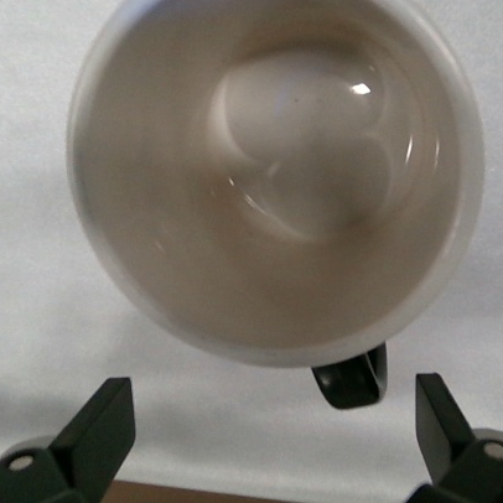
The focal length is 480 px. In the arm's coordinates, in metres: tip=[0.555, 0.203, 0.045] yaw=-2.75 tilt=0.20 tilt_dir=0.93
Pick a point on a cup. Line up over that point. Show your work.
Cup: pixel (275, 149)
Going straight down, the gripper lands at: (297, 327)
Error right in the image: about -0.006 m
Error up in the image: about 0.076 m
Image right, in the arm's axes = (cos(yaw), sin(yaw)) = (cos(-2.75), sin(-2.75)) = (-0.924, -0.382)
Image up, in the arm's axes = (-sin(yaw), cos(yaw)) = (0.382, -0.924)
Move = error right * image right + error up * image up = -0.006 * (-0.924, -0.382) + 0.076 * (0.382, -0.924) = (0.035, -0.068) m
Goal = tip + move = (0.555, 0.203) + (0.035, -0.068) = (0.590, 0.135) m
Length of the move = sqrt(0.035^2 + (-0.068)^2) = 0.076 m
Lined up already (within 0.02 m)? 0.076 >= 0.02, so no
